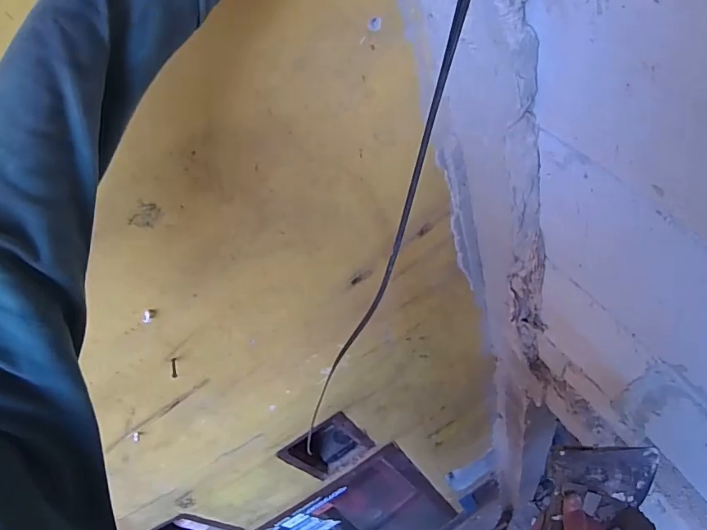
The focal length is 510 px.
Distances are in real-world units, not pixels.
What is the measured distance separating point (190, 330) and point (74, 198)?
0.320 m

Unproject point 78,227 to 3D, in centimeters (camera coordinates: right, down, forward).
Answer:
(-13.9, -1.8, 23.0)

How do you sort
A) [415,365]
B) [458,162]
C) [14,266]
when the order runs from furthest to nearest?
[415,365], [458,162], [14,266]

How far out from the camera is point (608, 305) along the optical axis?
0.496m

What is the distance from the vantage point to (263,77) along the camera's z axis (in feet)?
1.275

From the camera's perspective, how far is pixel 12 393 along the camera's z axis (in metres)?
0.203

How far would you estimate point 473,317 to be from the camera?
832mm

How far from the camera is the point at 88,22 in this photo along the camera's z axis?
18.9 cm

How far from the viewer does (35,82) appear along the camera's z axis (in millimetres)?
183

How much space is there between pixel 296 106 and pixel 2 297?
0.979 feet

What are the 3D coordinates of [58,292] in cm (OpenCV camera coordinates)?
(-14.8, 1.6, 22.3)

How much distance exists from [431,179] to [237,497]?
0.660 m

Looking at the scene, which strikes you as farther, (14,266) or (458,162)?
(458,162)

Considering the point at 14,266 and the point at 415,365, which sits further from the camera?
the point at 415,365

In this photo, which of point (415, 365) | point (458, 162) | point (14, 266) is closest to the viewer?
point (14, 266)

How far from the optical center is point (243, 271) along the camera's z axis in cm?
50.9

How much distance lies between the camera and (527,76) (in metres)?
0.353

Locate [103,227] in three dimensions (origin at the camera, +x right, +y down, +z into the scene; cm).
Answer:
(-21.2, -3.0, 39.3)

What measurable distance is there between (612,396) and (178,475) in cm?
63.5

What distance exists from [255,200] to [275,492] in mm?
672

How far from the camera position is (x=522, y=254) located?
573mm

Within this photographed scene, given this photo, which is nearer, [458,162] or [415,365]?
[458,162]

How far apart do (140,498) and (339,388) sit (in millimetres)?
360
